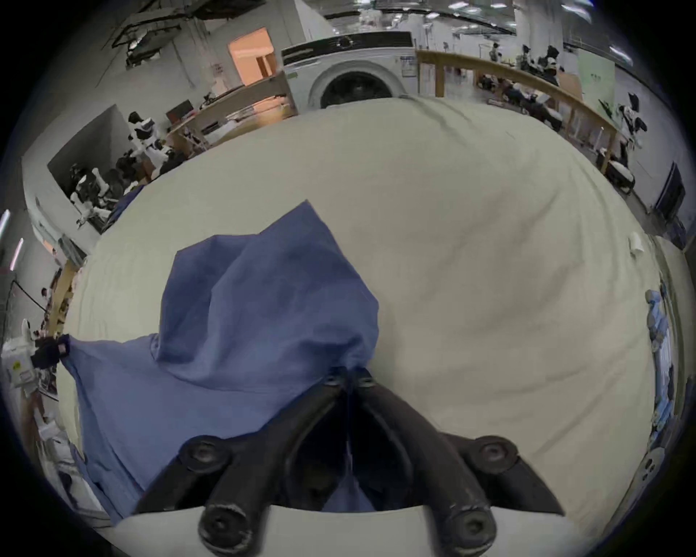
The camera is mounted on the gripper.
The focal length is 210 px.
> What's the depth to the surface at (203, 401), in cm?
14.8 cm
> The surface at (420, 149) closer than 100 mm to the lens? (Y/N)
N
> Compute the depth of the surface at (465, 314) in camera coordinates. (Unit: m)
0.118 m
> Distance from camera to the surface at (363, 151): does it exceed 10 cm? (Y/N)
Y
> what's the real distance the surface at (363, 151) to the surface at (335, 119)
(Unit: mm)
210 mm
